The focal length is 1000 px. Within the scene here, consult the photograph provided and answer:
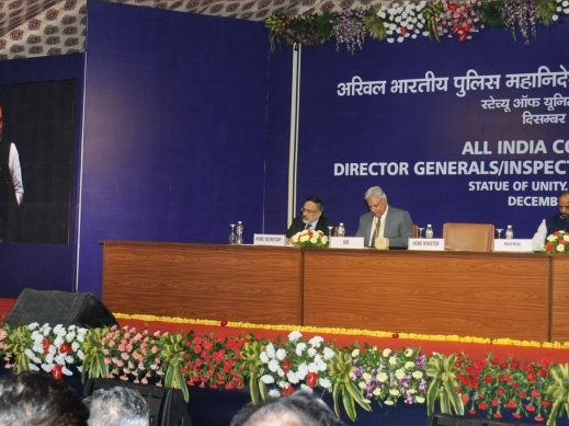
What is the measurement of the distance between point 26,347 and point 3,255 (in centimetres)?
553

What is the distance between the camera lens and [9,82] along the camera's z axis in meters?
11.2

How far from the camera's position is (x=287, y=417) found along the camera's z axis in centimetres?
156

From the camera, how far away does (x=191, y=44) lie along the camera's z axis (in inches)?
415

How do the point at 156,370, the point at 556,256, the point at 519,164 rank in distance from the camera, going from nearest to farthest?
1. the point at 156,370
2. the point at 556,256
3. the point at 519,164

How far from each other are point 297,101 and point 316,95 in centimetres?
24

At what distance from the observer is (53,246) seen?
10.6 m

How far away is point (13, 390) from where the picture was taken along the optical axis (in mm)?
2085

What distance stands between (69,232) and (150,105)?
1.56 meters

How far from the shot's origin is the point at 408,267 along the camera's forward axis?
295 inches

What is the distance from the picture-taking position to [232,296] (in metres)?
8.21

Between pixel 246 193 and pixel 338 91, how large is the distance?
60.0 inches

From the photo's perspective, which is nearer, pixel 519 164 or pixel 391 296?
pixel 391 296

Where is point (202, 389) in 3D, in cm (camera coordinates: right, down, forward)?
(-44, 94, 533)

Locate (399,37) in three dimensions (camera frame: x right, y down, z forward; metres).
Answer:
(1.24, -1.89, 10.76)

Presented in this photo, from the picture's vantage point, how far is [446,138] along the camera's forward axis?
10.5 m

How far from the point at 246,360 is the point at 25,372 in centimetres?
302

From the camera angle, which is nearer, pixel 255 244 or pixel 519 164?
pixel 255 244

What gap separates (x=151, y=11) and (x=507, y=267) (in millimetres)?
4983

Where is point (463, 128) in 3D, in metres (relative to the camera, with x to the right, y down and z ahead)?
(1.87, -0.89, 10.37)

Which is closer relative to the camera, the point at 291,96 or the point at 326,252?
the point at 326,252

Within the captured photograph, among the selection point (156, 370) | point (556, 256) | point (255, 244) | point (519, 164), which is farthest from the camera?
point (519, 164)

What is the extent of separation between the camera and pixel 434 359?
4671 mm
